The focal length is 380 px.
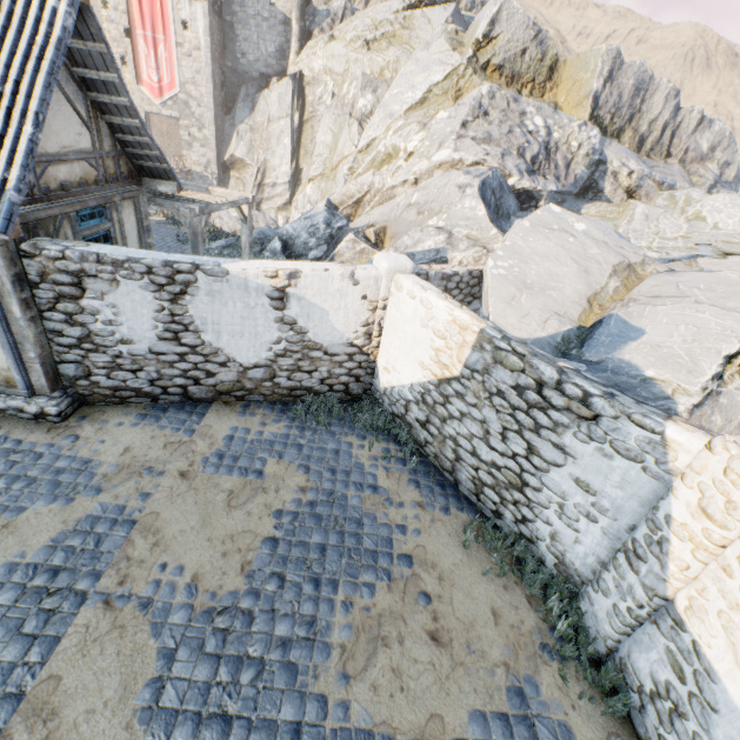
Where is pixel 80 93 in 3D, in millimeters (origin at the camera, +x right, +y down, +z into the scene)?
(-5156, -4921, 6686)

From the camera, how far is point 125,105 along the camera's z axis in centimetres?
699

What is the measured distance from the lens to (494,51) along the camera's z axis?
20.9m

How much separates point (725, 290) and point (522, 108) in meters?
14.3

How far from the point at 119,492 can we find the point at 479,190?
12.1 m

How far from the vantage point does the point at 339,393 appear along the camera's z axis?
8457 millimetres

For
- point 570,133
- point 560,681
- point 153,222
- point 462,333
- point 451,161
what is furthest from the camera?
point 153,222

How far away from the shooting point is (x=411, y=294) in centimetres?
690

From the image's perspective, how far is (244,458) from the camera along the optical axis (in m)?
6.70

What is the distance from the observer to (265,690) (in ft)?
13.2

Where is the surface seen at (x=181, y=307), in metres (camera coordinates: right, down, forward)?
(-3.34, -1.10, 6.65)

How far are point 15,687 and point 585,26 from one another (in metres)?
95.2

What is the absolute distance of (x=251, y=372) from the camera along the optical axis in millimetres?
7718

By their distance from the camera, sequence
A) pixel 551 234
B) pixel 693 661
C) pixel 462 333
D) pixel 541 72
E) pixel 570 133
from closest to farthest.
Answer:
pixel 693 661 → pixel 462 333 → pixel 551 234 → pixel 570 133 → pixel 541 72

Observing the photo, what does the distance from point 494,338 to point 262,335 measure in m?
4.30

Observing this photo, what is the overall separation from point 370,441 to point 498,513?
255cm

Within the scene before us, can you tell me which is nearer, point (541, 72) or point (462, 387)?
point (462, 387)

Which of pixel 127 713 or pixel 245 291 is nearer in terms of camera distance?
pixel 127 713

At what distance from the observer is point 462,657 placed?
4586 millimetres

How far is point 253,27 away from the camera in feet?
104

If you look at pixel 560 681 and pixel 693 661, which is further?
pixel 560 681

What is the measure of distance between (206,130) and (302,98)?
29.3 feet

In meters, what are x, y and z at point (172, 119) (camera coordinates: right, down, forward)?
(-17.22, -21.81, 32.73)
